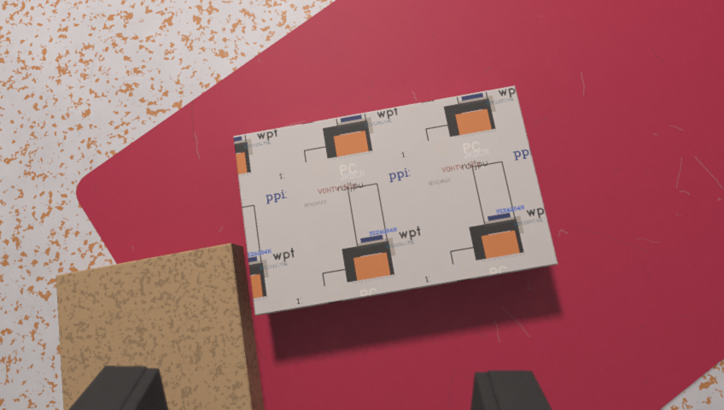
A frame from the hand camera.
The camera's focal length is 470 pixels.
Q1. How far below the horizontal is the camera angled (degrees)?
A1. 80

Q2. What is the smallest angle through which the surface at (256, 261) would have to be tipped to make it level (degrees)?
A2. 0

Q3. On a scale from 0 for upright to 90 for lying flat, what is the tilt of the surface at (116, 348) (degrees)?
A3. 90

